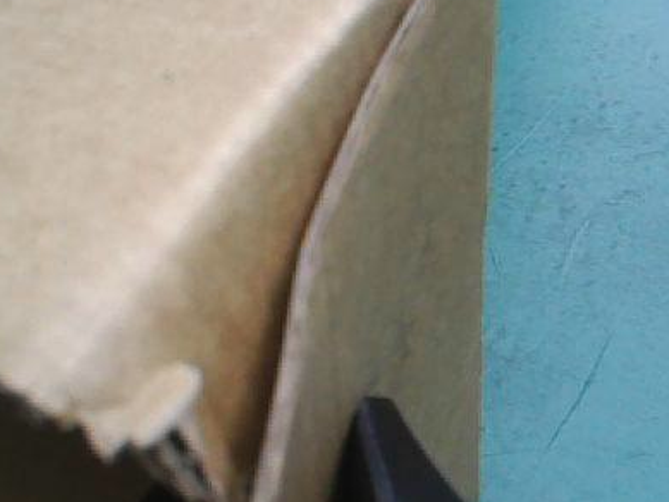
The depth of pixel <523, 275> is 29 cm.
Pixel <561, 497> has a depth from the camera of 24 cm.
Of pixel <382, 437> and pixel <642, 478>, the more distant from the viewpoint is pixel <642, 478>.
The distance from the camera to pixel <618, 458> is 25 cm.
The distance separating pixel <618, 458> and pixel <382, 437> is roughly 17 cm.
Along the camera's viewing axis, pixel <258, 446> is 9 cm out.
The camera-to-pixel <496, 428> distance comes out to 26 cm.
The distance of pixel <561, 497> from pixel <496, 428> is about 3 cm.
